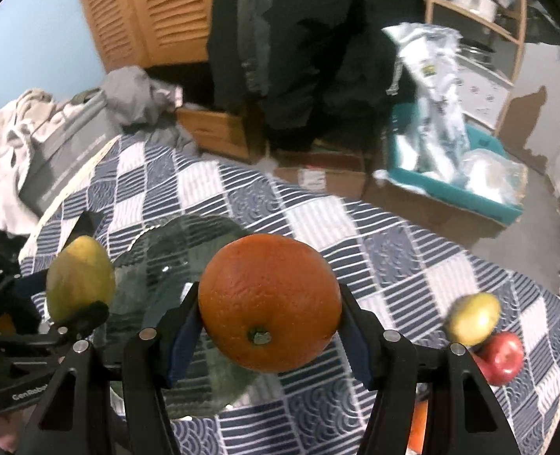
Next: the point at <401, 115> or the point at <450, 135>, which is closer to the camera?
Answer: I'd say the point at <450, 135>.
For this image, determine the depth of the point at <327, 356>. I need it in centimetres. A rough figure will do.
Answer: That's 22 centimeters.
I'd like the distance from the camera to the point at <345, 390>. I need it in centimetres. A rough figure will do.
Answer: I'd estimate 20 centimeters.
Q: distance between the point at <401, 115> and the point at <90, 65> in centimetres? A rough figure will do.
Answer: They're about 126 centimeters apart.
